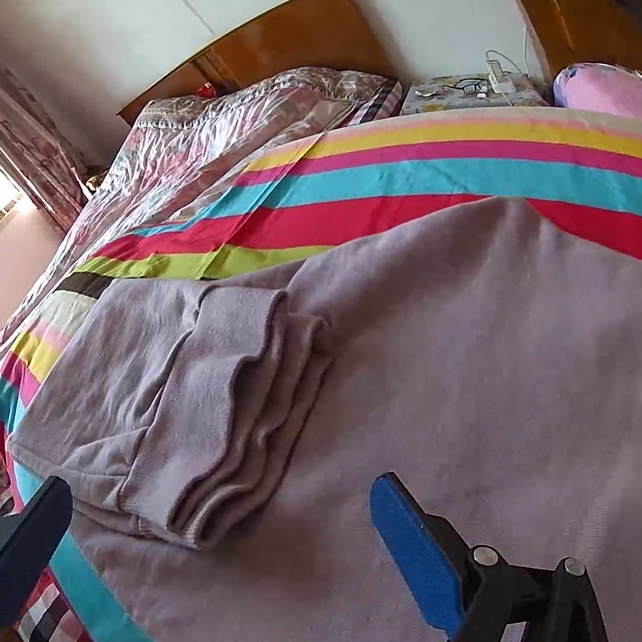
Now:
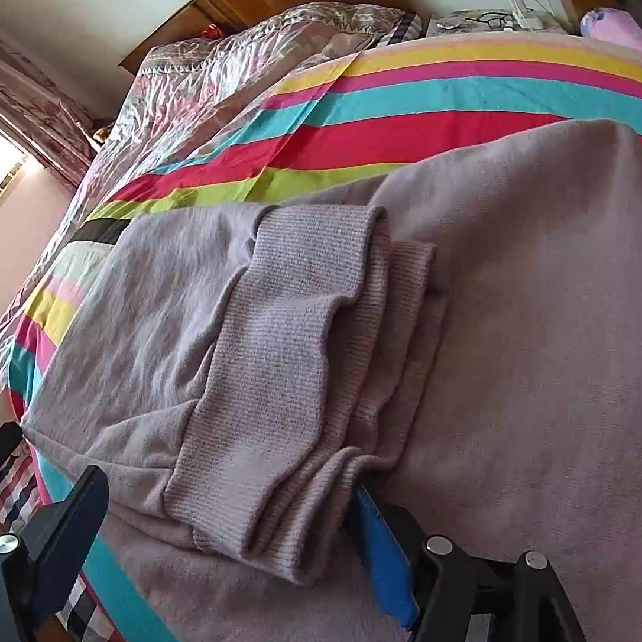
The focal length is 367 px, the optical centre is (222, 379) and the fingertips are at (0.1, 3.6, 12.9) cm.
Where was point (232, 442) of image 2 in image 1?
[170, 456]
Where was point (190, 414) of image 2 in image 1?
[142, 437]
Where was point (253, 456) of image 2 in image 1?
[182, 466]
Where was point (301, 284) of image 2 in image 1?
[224, 346]
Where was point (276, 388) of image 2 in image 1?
[201, 419]
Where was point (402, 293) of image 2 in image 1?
[293, 354]
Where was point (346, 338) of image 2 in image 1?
[249, 385]
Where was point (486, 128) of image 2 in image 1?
[402, 212]
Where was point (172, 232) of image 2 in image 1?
[142, 298]
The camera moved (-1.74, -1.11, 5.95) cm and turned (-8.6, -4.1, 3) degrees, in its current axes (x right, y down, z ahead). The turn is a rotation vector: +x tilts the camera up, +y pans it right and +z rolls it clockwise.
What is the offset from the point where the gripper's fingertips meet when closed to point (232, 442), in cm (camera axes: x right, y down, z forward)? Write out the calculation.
Match in image 1: (170, 456)
Lens distortion: small
Without the rotation = (170, 456) rotated by (8.6, 4.1, -3) degrees = (200, 401)
Shift in y = 401 - 442 = -41 px
Pixels from centre = 401 - 379 = 22 px
Depth = (focal length * move down - pixels from centre * move ahead) / shift = (367 * (-1.11) - 22 * 5.95) / (-41) = (-407.37 - 130.9) / (-41) = -538.27 / (-41) = 13.1 cm
Right of the camera = (x - centre x) * depth / focal length = (232 - 222) * 13.1 / 367 = 0.4 cm
Down from the camera = (y - centre y) * depth / focal length = (442 - 379) * 13.1 / 367 = 2.2 cm
From the fingertips = (right, down, depth) - fingertips = (0.4, 2.2, 13.1) - (0.1, 3.6, 12.9) = (0.3, -1.4, 0.2) cm
If I closed now, would that point be between the fingertips? maybe
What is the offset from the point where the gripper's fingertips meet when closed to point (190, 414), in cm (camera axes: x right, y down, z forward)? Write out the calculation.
Match in image 1: (142, 437)
Lens distortion: too large to triangulate
Depth by eye: about 15.3 cm
Right of the camera = (x - centre x) * depth / focal length = (190 - 222) * 15.3 / 367 = -1.3 cm
Down from the camera = (y - centre y) * depth / focal length = (414 - 379) * 15.3 / 367 = 1.5 cm
From the fingertips = (right, down, depth) - fingertips = (-1.3, 1.5, 15.3) - (0.1, 3.6, 12.9) = (-1.4, -2.1, 2.4) cm
If I closed now, would that point be between the fingertips? no
